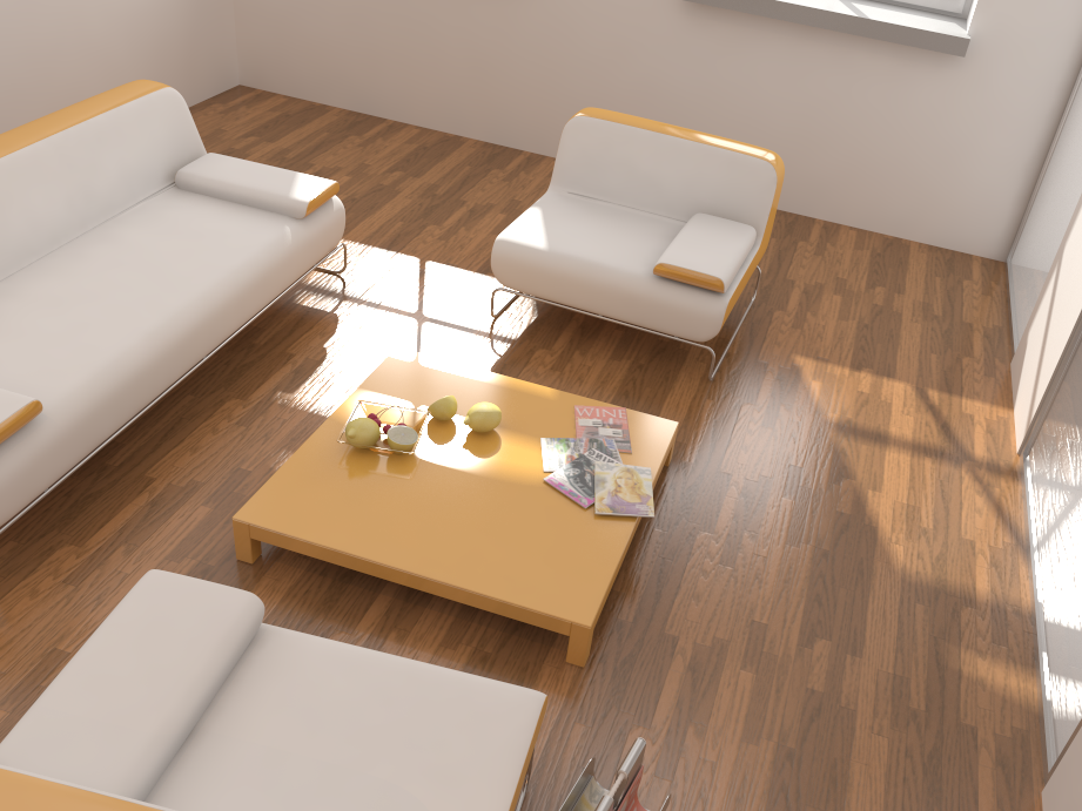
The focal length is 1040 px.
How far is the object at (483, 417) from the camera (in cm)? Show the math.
Edges: (465, 417), (501, 417)
Real size ≈ 11.2 cm
Apparent size = 501 - 465 = 36 px
Depth = focal length * real size / apparent size = 1040 * 11.2 / 36 = 323.6 cm
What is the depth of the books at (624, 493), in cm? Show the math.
Edges: (594, 490), (652, 490)
Real size ≈ 16.9 cm
Apparent size = 652 - 594 = 58 px
Depth = focal length * real size / apparent size = 1040 * 16.9 / 58 = 303.0 cm
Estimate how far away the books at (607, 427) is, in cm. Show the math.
Edges: (575, 429), (629, 429)
Real size ≈ 17.1 cm
Apparent size = 629 - 575 = 54 px
Depth = focal length * real size / apparent size = 1040 * 17.1 / 54 = 329.3 cm
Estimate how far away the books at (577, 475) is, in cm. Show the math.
Edges: (601, 451), (569, 499)
Real size ≈ 17.1 cm
Apparent size = sqrt((601 - 569)^2 + (499 - 451)^2) = 58 px
Depth = focal length * real size / apparent size = 1040 * 17.1 / 58 = 306.6 cm
